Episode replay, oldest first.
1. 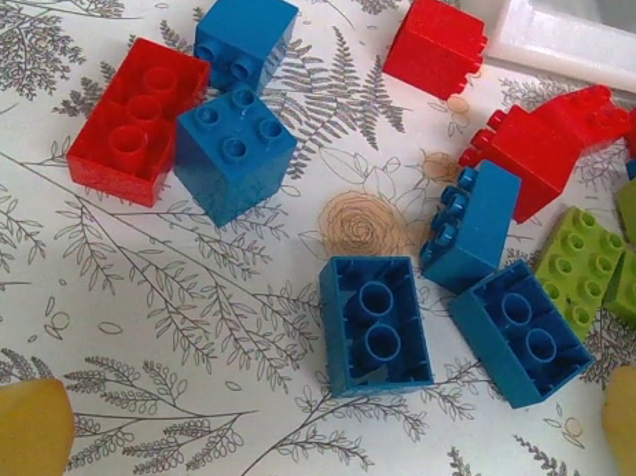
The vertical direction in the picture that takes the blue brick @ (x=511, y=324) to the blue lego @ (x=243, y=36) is up.
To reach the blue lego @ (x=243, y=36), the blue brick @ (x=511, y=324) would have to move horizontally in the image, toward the left.
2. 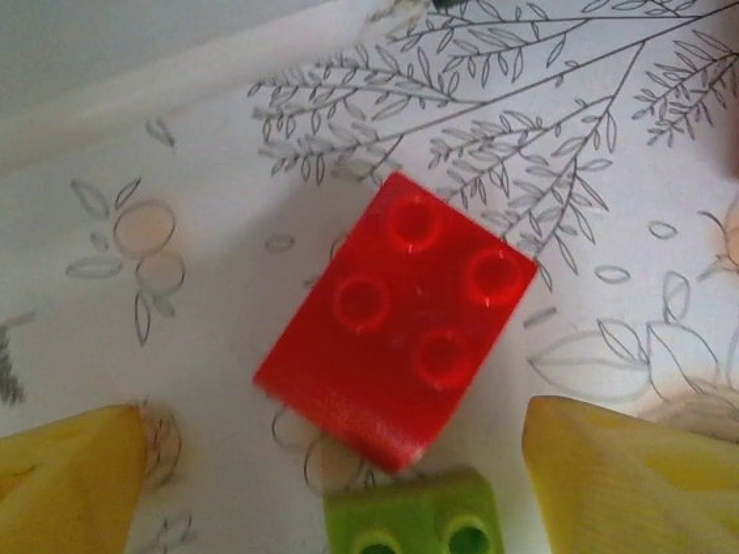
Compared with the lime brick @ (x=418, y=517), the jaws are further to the left in the image.
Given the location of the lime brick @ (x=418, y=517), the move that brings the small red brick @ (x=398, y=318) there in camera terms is 4 millimetres to the right, 37 millimetres down and 6 millimetres forward.
